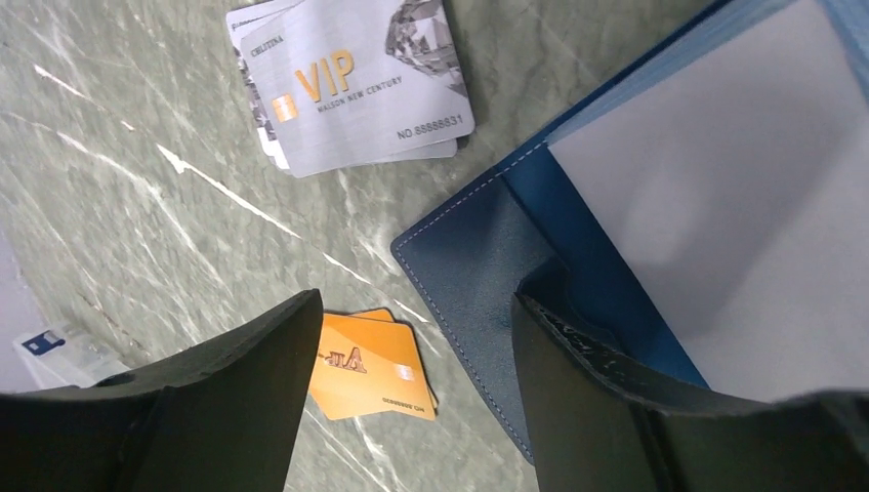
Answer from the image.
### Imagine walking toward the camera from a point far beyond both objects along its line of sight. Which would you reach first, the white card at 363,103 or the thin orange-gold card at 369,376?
The thin orange-gold card.

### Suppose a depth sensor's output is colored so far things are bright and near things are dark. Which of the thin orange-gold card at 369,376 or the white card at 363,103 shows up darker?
The white card.

